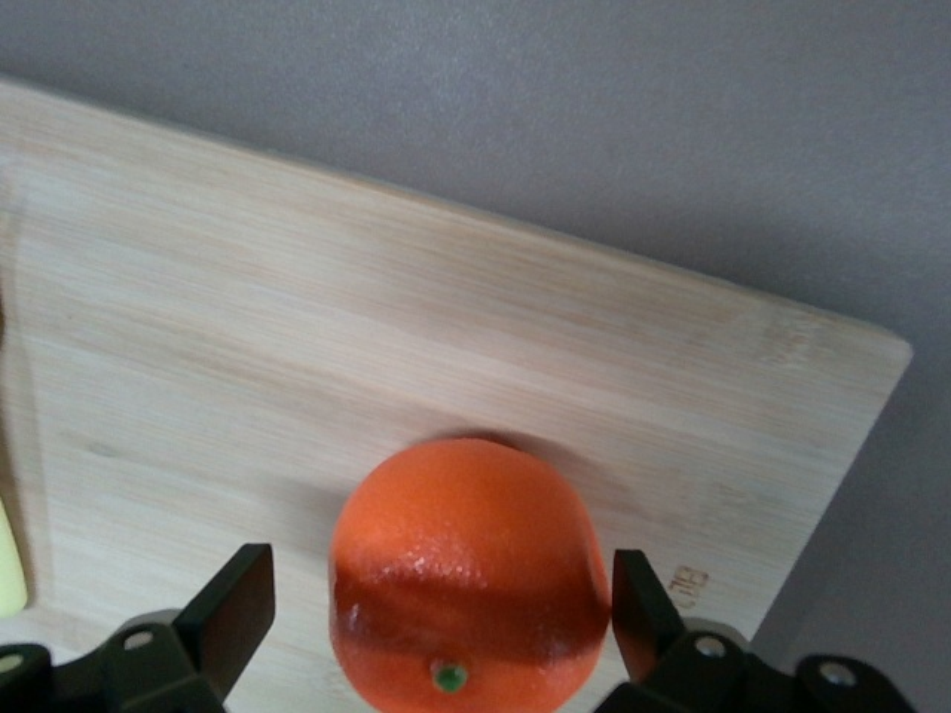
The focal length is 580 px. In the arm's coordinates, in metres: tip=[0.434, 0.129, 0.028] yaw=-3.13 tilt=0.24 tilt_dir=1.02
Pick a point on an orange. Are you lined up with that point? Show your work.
Orange: at (468, 571)
Going straight down, the gripper lands at: (443, 580)
Gap right in the image ≈ 0.012 m
Gap up in the image ≈ 0.024 m
Image right, in the arm's axes = (cos(yaw), sin(yaw)) = (cos(-3.13), sin(-3.13)) = (-1.000, -0.012)
Image up, in the arm's axes = (-sin(yaw), cos(yaw)) = (0.012, -1.000)
Move = gap right × image right + gap up × image up = 0.012 × (-1.000, -0.012) + 0.024 × (0.012, -1.000) = (-0.012, -0.024) m
Goal = tip + move = (0.434, 0.129) + (-0.012, -0.024) = (0.422, 0.105) m
Distance to move = √((-0.012)² + (-0.024)²) = 0.027 m
Lined up (within 0.02 m)? 0.027 ≥ 0.02, so no
